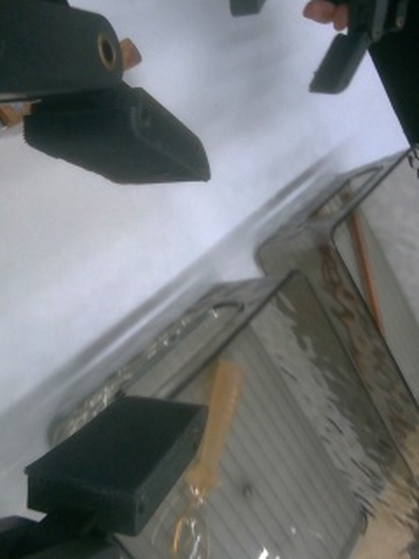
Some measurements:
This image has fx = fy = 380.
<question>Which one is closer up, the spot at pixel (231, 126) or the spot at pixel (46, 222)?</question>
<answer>The spot at pixel (46, 222)</answer>
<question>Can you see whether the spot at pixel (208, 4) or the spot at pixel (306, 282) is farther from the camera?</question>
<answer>The spot at pixel (208, 4)</answer>
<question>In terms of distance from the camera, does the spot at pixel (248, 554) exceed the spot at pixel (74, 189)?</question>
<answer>Yep</answer>
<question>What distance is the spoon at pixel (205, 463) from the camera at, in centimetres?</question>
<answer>Approx. 25.4 cm</answer>
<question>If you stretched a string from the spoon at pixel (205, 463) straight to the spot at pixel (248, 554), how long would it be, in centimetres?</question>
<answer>Approx. 7.8 cm</answer>
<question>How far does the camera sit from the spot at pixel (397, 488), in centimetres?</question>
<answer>Approx. 28.2 cm</answer>
